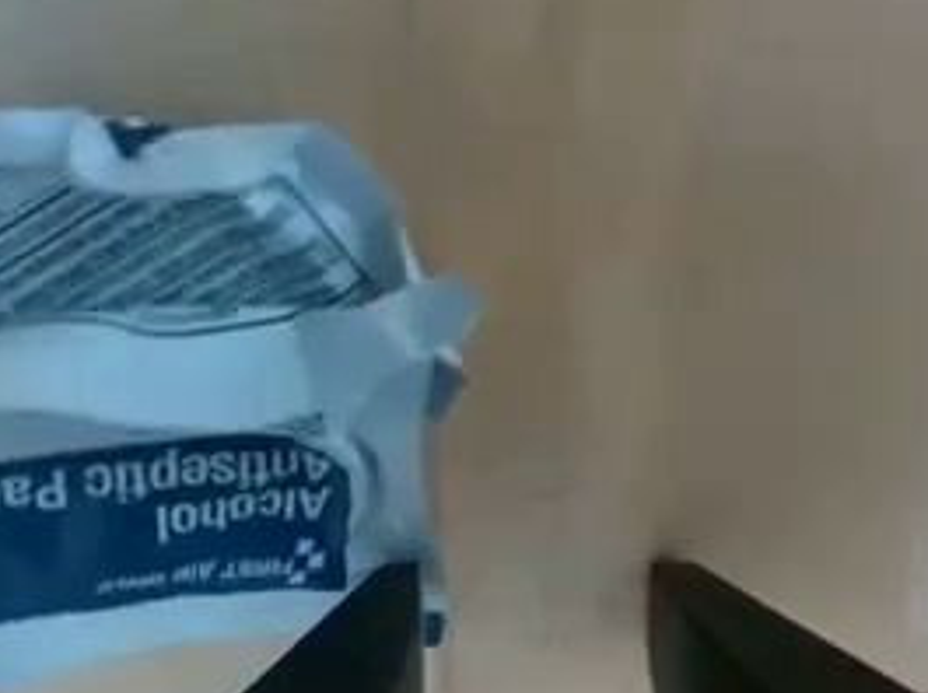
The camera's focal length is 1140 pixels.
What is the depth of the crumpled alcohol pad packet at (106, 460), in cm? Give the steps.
Actual span: about 4.4 cm
Endpoints: (66, 109), (129, 652)
Span in the image = sqrt((129 - 66)^2 + (652 - 109)^2) = 547 px
Distance from the camera = focal length * actual span / span in the image = 1140 * 4.4 / 547 = 9.2 cm
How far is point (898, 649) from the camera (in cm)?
11.0
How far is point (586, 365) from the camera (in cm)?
9.8
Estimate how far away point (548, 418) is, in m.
0.100
